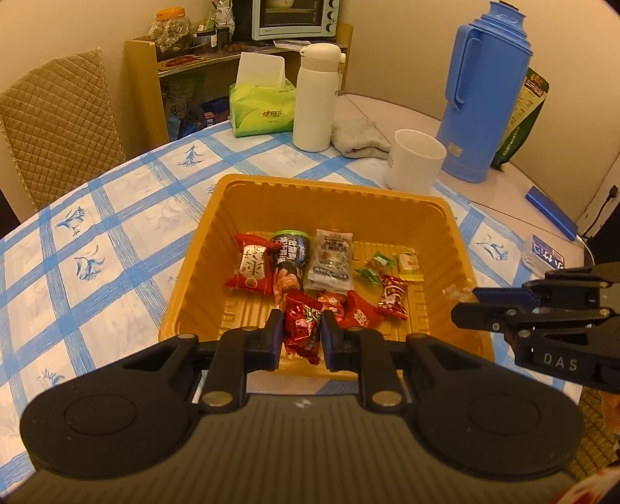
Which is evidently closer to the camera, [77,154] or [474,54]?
[474,54]

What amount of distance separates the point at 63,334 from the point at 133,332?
0.100m

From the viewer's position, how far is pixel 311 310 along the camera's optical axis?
0.153 meters

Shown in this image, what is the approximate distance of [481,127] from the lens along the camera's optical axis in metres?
0.414

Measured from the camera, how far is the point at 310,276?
0.279 meters

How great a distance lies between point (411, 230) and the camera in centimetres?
34.2

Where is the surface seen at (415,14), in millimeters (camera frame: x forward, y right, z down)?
(800, 443, -912)

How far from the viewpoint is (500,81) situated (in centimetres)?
34.1

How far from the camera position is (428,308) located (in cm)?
29.3

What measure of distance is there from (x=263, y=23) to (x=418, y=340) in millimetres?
1194

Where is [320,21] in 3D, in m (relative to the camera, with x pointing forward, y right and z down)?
(1.007, 0.079, -1.002)

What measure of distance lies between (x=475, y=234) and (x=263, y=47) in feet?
3.274

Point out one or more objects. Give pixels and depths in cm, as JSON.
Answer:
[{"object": "white cup", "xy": [415, 167], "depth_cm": 37.4}, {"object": "green tissue box", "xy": [262, 109], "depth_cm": 47.7}, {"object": "grey cloth", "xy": [359, 138], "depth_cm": 47.6}, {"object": "tall blue thermos", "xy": [484, 89], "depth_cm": 36.3}, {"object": "orange tray", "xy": [329, 194], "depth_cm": 32.1}, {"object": "red candy wrapper", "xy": [303, 330], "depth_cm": 14.5}]

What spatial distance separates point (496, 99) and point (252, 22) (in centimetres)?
92.9

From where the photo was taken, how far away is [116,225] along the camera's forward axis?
1.124 ft

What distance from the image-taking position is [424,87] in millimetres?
988

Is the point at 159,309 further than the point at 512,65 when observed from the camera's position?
No
